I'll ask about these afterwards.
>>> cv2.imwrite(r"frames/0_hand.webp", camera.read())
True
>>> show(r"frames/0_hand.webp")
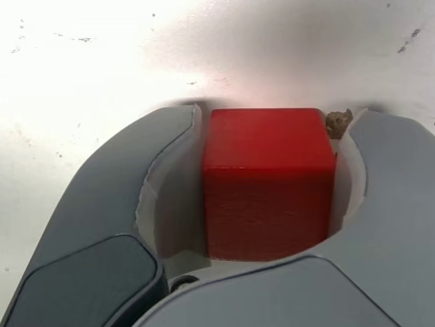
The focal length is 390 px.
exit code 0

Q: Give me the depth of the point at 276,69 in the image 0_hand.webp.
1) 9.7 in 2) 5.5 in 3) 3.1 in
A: 2
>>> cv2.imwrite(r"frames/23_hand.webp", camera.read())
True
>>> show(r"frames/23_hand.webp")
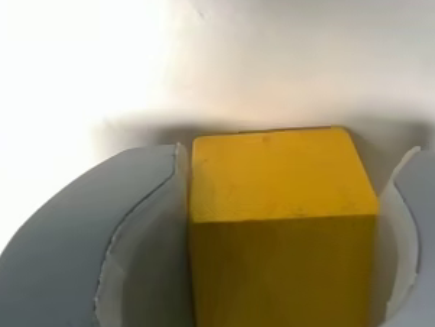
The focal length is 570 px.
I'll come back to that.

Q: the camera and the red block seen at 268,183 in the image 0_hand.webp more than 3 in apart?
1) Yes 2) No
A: 1
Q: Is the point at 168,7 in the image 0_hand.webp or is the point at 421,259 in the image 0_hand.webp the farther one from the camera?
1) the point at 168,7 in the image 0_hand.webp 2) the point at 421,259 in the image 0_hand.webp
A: 1
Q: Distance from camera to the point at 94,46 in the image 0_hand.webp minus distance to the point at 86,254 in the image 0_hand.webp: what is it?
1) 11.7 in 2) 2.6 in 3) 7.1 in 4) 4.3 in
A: 2
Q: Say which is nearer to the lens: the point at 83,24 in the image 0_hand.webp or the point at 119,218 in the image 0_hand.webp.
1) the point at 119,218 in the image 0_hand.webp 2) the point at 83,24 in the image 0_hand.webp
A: 1
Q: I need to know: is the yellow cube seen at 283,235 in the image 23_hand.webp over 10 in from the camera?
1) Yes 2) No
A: 2
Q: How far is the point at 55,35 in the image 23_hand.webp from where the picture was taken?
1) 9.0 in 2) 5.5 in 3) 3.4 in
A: 2
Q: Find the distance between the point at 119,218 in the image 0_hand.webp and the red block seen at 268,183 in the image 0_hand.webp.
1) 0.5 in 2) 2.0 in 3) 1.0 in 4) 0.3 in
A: 2
